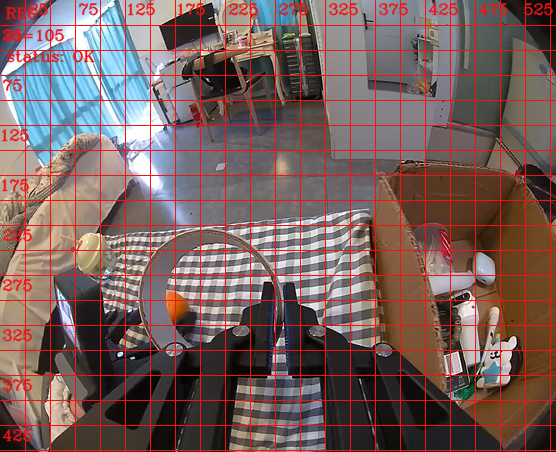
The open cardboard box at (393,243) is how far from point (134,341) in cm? 34.5
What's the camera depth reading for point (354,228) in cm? 23.5
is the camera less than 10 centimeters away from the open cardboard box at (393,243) no
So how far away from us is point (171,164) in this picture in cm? 160.5
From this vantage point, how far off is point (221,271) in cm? 27.1
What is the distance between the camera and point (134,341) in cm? 22.7
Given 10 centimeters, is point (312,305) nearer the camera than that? no
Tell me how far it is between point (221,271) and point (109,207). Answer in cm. 161.8
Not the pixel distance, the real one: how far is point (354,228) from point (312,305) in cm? 9.9
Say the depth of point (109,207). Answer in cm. 127.8
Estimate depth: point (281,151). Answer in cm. 134.6
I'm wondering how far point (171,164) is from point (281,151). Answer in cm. 96.9
